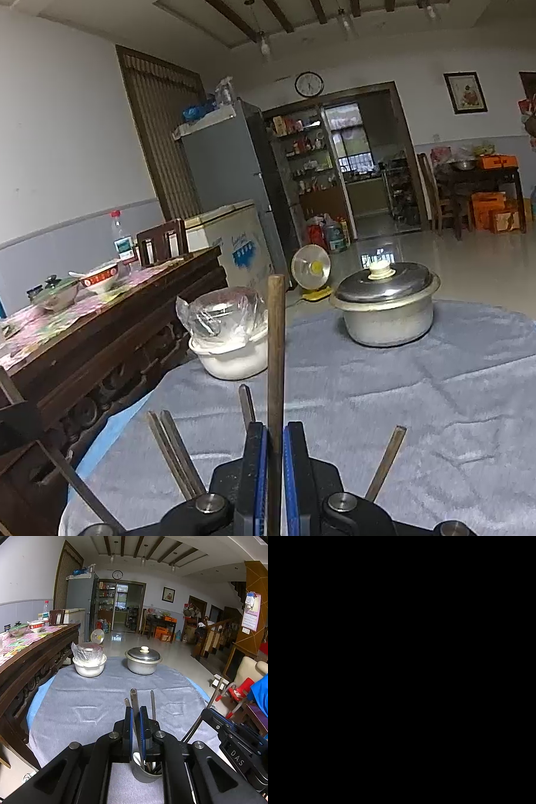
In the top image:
farther target (the long brown chopstick at <276, 346>, the point at <194, 232>) = point at <194, 232>
camera-to-point at <337, 245> distance (metres) = 4.40
the point at <291, 96> to the point at <159, 46> depth separation (metres) = 1.53
distance camera to the point at <362, 254> (metres) = 3.99
the point at <433, 170> camera range (metres) = 4.04
